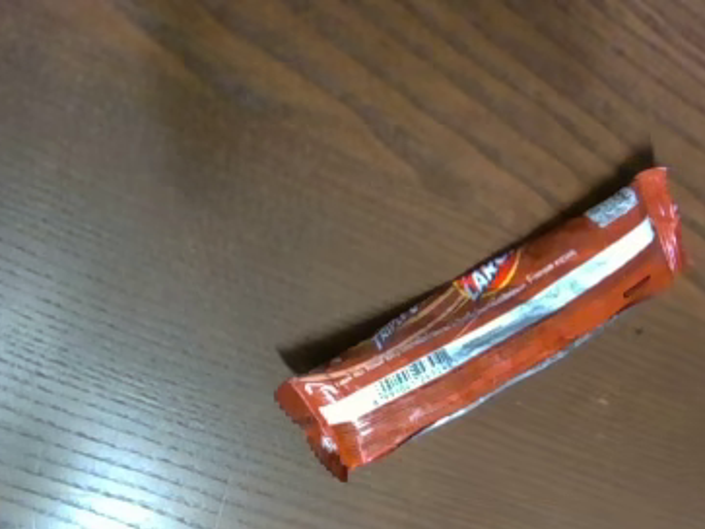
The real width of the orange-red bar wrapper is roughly 4.6 cm.
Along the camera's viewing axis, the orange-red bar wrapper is 24.4 cm out.
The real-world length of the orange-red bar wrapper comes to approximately 17.1 cm.
